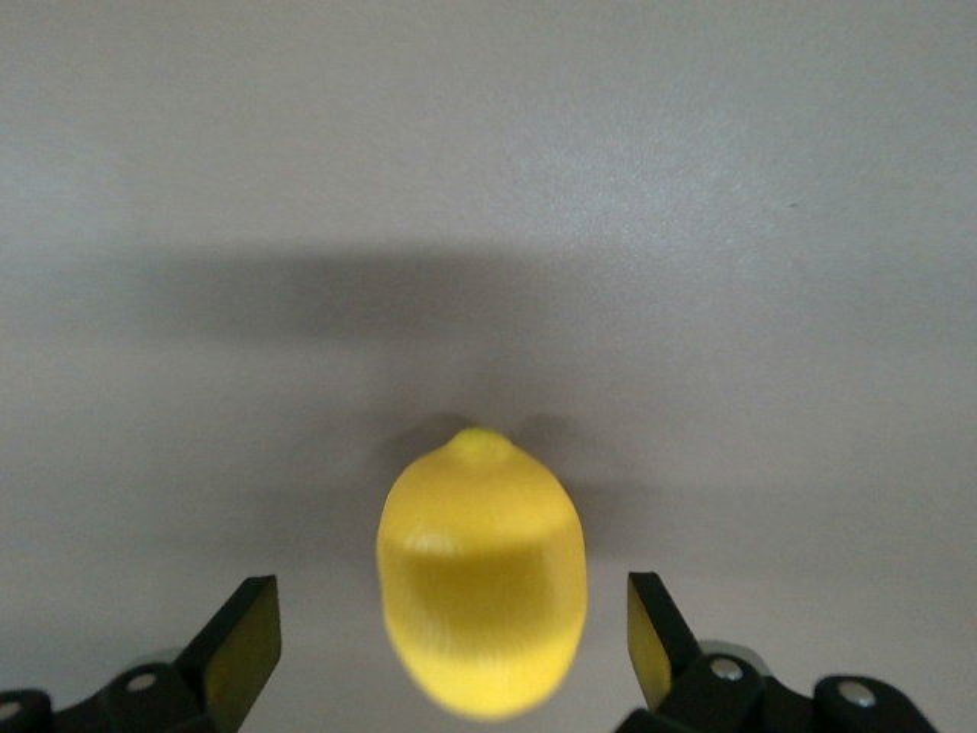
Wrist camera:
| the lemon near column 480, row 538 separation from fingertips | 1.6cm |
